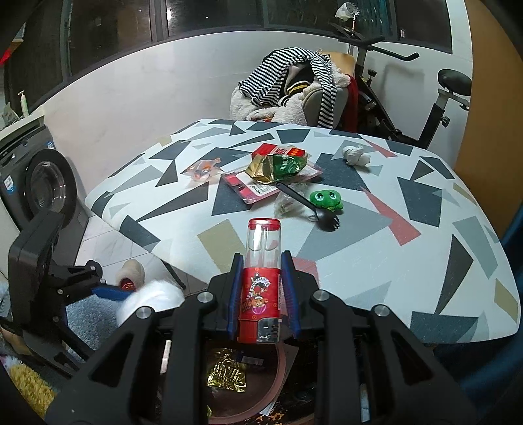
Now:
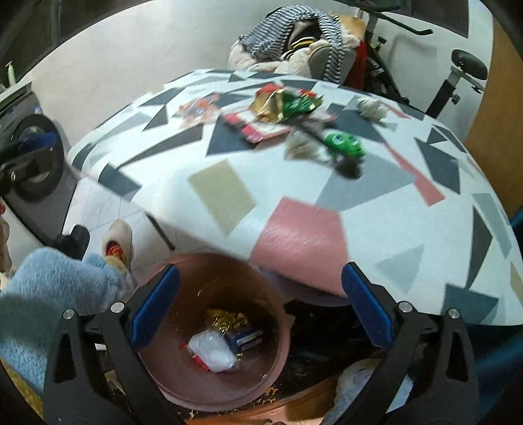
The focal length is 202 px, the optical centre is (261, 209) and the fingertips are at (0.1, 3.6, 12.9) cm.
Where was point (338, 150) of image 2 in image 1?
[319, 207]
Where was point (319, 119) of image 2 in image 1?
[307, 175]
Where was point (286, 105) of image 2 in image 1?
[276, 167]
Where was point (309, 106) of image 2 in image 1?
[295, 168]
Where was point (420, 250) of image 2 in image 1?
[387, 286]
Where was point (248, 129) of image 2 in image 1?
[245, 191]
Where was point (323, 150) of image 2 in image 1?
[306, 207]
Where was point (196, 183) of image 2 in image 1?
[204, 239]
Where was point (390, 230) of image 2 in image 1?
[360, 271]
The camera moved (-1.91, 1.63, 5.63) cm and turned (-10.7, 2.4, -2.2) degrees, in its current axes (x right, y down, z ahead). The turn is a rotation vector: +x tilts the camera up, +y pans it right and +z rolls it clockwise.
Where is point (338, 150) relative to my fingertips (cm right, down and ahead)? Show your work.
Same point in image 1: (319, 207)
Lens distortion: too large to triangulate
Depth ≈ 21.3 cm
Right of the camera ≈ 8.8 cm
Down from the camera ≈ -6.7 cm
From the fingertips = (right, down, depth) − fingertips = (8.8, -6.7, 21.3) − (0.1, 3.6, 12.9) = (8.7, -10.3, 8.4) cm
Between the fingers? no
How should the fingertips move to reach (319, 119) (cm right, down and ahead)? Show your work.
Same point in image 1: (307, 175)
Lens distortion: too large to triangulate
Depth ≈ 27.3 cm
Right of the camera ≈ 8.7 cm
Down from the camera ≈ -13.6 cm
From the fingertips = (right, down, depth) − fingertips = (8.7, -13.6, 27.3) − (0.1, 3.6, 12.9) = (8.6, -17.2, 14.4) cm
Between the fingers? no
